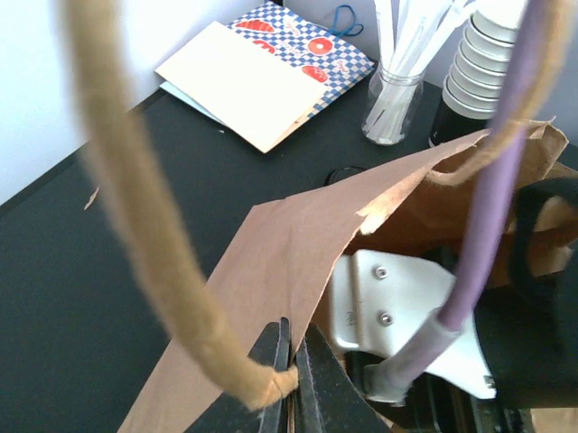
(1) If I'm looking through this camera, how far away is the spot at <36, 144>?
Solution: 523 millimetres
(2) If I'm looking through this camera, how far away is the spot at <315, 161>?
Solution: 543 millimetres
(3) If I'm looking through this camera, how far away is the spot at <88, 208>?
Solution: 505 millimetres
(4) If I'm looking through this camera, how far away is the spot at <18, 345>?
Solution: 409 millimetres
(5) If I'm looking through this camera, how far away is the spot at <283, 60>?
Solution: 624 millimetres
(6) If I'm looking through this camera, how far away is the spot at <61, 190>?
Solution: 522 millimetres
